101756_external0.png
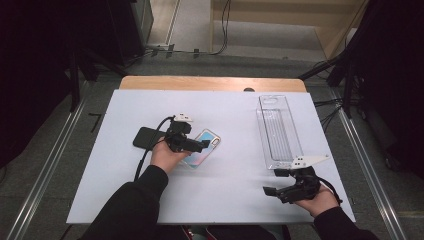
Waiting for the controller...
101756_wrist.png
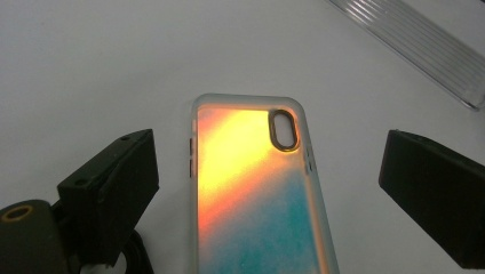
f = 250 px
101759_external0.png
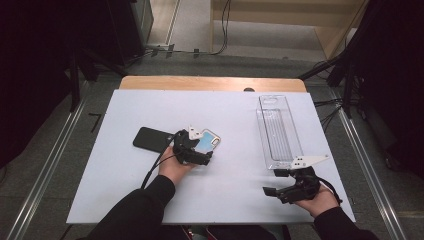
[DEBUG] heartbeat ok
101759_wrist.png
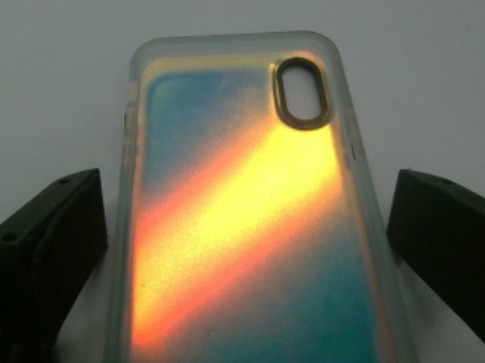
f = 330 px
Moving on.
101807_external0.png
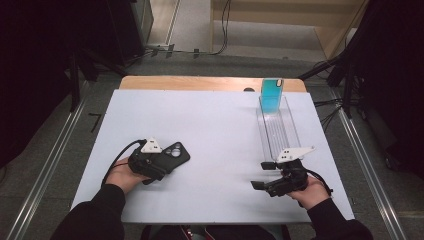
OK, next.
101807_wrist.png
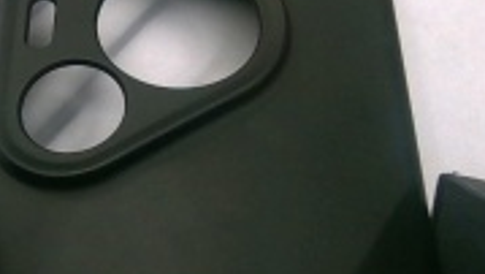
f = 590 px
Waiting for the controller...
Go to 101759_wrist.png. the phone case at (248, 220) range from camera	10.2 centimeters.
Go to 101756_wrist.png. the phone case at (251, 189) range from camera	14.6 centimeters.
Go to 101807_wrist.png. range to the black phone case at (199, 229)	8.6 centimeters.
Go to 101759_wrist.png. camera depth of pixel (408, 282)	9.8 centimeters.
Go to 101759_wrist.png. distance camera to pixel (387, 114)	12.3 centimeters.
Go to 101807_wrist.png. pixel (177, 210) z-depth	8.7 centimeters.
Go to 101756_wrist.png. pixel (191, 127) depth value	15.7 centimeters.
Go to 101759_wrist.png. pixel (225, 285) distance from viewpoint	9.3 centimeters.
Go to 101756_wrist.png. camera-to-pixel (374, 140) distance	18.3 centimeters.
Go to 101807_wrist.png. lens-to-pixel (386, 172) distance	9.5 centimeters.
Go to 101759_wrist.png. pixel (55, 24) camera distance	13.3 centimeters.
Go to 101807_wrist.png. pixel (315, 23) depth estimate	10.5 centimeters.
